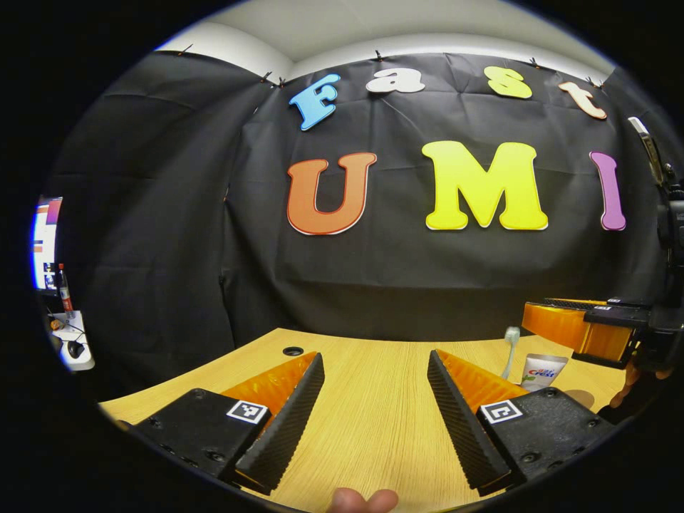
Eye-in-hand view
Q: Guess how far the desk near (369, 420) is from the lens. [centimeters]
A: about 25.0 cm
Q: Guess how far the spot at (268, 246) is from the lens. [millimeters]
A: about 674 mm
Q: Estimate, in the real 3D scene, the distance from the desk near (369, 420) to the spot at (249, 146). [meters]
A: about 0.924 m
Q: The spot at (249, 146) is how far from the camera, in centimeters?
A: about 69.1 cm
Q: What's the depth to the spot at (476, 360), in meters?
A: about 0.379 m
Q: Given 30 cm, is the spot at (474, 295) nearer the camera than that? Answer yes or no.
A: no
